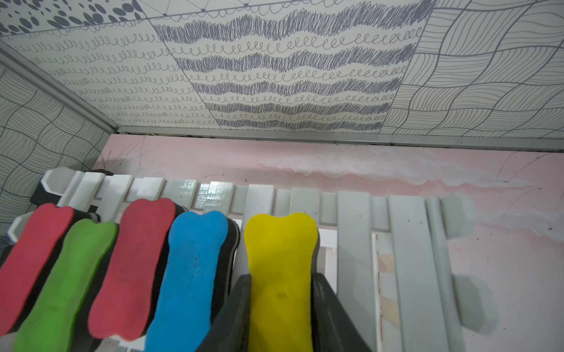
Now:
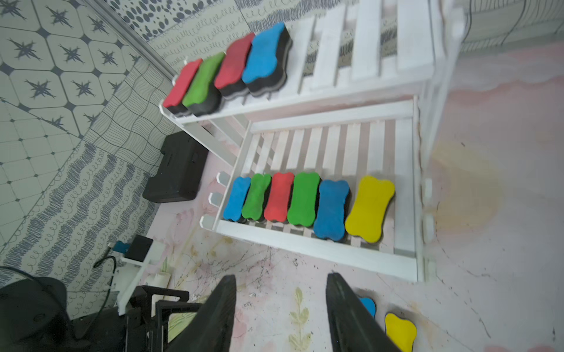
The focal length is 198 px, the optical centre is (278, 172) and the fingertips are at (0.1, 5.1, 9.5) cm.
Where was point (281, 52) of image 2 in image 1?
[224, 281]
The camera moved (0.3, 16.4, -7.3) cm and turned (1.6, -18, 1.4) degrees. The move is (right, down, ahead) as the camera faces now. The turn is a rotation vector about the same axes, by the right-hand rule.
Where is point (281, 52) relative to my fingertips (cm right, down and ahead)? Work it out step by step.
Same point in image 1: (224, 281)
Lens distortion: small
Corrected for the turn = (224, 281) rotated by (-1.6, 18, -1.4) degrees = (290, 285)
Disparity in y = 285 - 52 = 233 px
Pixels from centre = 285 - 172 = 113 px
Depth = (focal length × move down - pixels from centre × move ahead) / disparity = (198 × 16.4 - 113 × (-7.3)) / 233 = (3247.2 - (-824.9)) / 233 = 4072.1 / 233 = 17.5 cm
Right of the camera ≈ 0.2 cm
Down from the camera ≈ -9.9 cm
Offset = (right, down, depth) - fingertips = (0.2, -9.9, 17.5) - (0.1, 5.1, 9.5) = (0.1, -15.0, 8.0) cm
Would the fingertips close on that exact spot? no
